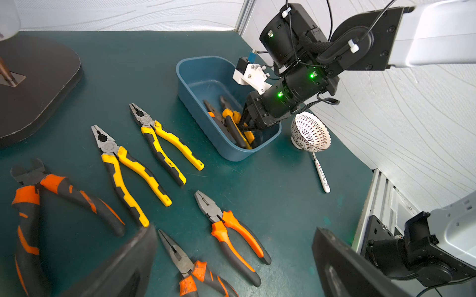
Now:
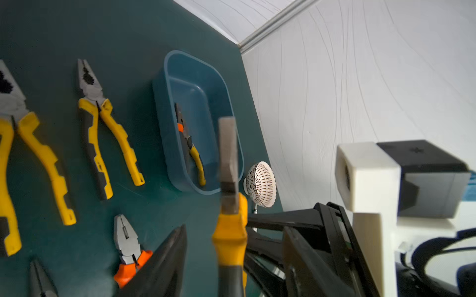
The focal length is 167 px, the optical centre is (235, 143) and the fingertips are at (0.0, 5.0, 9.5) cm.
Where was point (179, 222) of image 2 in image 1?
[244, 186]
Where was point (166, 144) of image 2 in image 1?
[207, 132]
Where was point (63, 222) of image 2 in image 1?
[164, 204]
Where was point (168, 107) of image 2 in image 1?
[197, 105]
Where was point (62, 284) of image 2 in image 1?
[181, 242]
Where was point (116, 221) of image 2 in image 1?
[196, 195]
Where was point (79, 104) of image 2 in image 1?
[142, 131]
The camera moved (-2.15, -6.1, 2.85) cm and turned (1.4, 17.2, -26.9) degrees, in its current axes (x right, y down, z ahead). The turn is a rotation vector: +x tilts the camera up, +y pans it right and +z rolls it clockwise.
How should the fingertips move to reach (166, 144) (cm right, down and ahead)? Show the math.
Match in image 1: (207, 132)
Lens distortion: small
With the camera's turn undone = (207, 132) rotated by (-1.4, -17.2, 26.9) degrees = (161, 110)
Shift in y = 110 - 144 = -34 px
Pixels from centre = 110 - 143 = -33 px
Depth = (focal length × move down - pixels from centre × move ahead) / shift = (167 × (-6.1) - (-33) × 2.85) / (-34) = (-1018.7 - (-94.05)) / (-34) = -924.65 / (-34) = 27.2 cm
Right of the camera = (x - centre x) × depth / focal length = (166 - 235) × 27.2 / 167 = -11.2 cm
Down from the camera = (y - centre y) × depth / focal length = (144 - 143) × 27.2 / 167 = 0.2 cm
Offset = (right, down, depth) - fingertips = (-11.2, 0.2, 27.2) - (0.0, 5.0, 9.5) = (-11.2, -4.8, 17.7) cm
If I closed now, would that point be between the fingertips? no
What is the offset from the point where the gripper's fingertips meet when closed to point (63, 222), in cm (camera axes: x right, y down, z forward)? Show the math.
Match in image 1: (164, 204)
Lens distortion: small
With the camera's turn undone = (164, 204) rotated by (-1.4, -17.2, 26.9) degrees = (66, 162)
Shift in y = 162 - 222 = -60 px
Pixels from centre = 162 - 143 = 19 px
Depth = (focal length × move down - pixels from centre × move ahead) / shift = (167 × (-6.1) - 19 × 2.85) / (-60) = (-1018.7 - 54.15) / (-60) = -1072.85 / (-60) = 17.9 cm
Right of the camera ≈ -18.5 cm
Down from the camera ≈ 7.9 cm
Offset = (right, down, depth) - fingertips = (-18.5, 7.9, 17.9) - (0.0, 5.0, 9.5) = (-18.5, 2.9, 8.4) cm
If I closed now, would that point be between the fingertips? no
